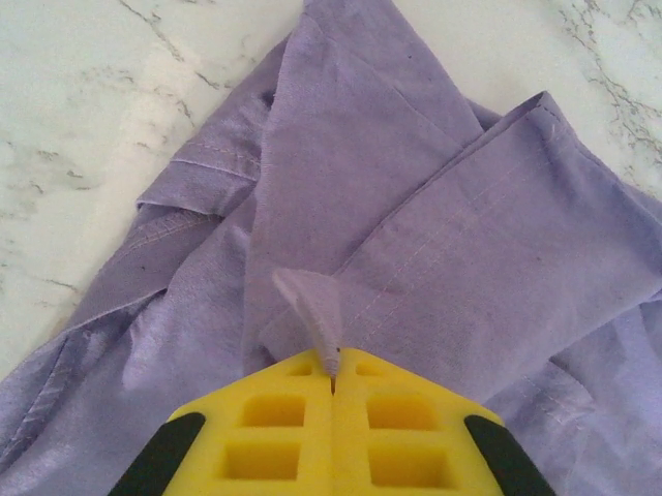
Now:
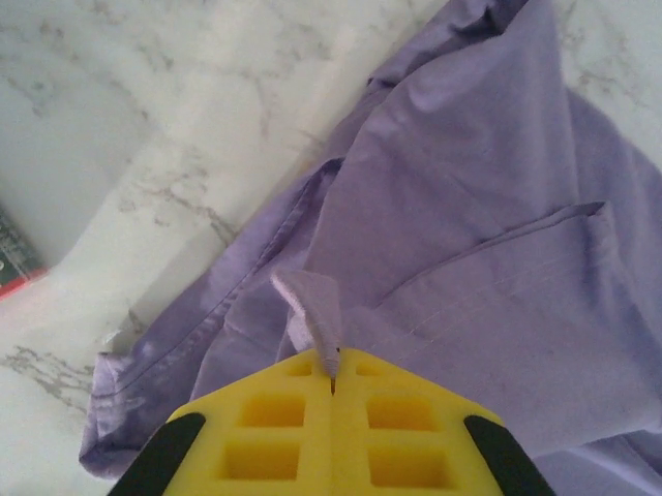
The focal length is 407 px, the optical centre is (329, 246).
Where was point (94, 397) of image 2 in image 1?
out of view
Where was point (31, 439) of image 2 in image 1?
out of view
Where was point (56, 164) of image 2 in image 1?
out of view
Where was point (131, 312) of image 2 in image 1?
out of view
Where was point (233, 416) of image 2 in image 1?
on the gripper
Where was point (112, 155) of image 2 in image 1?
out of view
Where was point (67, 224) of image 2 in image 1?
out of view
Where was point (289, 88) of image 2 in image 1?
[30, 230]
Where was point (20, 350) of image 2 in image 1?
out of view
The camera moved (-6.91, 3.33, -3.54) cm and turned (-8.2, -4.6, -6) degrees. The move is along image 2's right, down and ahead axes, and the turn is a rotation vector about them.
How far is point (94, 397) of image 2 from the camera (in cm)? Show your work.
In image 1: out of view, so can't triangulate
Depth ≈ 17.0 cm
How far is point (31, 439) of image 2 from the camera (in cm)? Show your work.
In image 1: out of view, so can't triangulate
Depth ≈ 17.8 cm
